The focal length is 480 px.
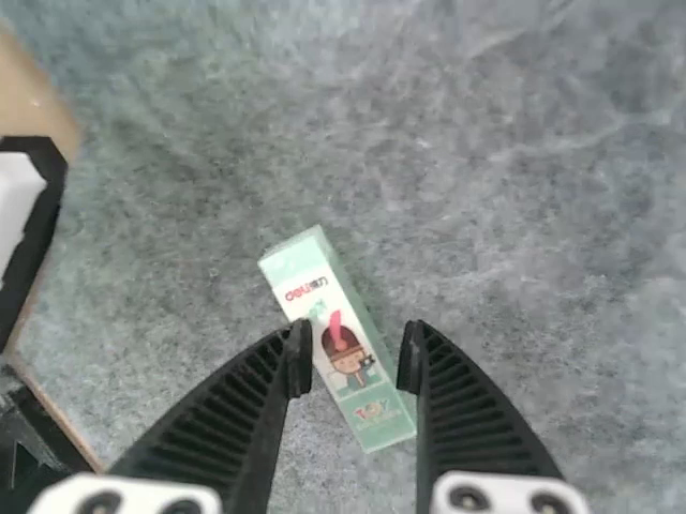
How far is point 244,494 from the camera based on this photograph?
80 millimetres

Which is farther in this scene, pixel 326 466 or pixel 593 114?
pixel 326 466

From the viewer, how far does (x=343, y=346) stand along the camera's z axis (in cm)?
12.4

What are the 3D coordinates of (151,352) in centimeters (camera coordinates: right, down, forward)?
(-5.7, 2.7, 13.6)

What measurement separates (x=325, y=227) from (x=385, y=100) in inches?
1.41

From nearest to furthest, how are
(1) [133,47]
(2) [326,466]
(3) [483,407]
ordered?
(3) [483,407], (1) [133,47], (2) [326,466]

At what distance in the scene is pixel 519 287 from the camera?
13.2cm

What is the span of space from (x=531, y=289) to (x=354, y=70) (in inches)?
2.93

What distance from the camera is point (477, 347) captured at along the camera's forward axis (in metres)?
0.136

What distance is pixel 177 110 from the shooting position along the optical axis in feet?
0.398

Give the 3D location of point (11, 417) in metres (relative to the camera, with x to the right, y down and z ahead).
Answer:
(-0.097, 0.045, 0.136)

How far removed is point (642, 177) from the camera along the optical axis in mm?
126

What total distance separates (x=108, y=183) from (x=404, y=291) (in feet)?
0.271

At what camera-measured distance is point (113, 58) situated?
119 millimetres

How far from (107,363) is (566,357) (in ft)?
0.425

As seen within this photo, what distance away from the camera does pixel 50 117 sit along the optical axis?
0.393 ft

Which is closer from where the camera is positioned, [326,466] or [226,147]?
[226,147]

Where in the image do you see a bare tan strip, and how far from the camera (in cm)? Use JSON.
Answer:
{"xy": [31, 101], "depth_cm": 11.7}
